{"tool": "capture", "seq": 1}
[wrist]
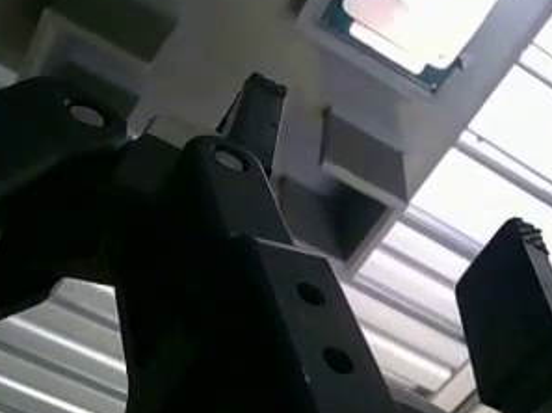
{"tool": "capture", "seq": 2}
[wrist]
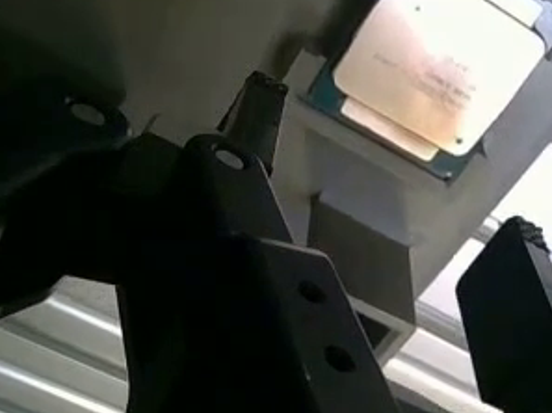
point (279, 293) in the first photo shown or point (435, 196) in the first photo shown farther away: point (435, 196) in the first photo shown
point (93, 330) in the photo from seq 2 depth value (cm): 26
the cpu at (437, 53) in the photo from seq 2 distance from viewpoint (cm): 18
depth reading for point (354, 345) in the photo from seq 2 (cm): 8
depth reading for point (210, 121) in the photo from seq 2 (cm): 21
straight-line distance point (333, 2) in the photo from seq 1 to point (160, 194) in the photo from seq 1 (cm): 15
